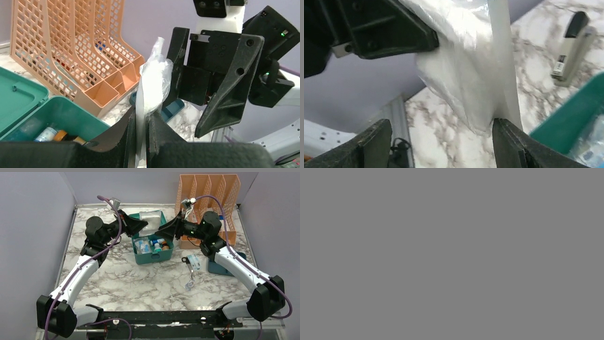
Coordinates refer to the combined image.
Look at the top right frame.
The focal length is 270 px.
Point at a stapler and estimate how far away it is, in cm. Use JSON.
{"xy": [570, 47], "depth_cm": 50.8}
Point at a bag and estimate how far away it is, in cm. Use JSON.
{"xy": [462, 55], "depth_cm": 13.2}
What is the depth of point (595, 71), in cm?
49.9
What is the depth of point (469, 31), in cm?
12.4
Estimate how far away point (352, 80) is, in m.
0.762
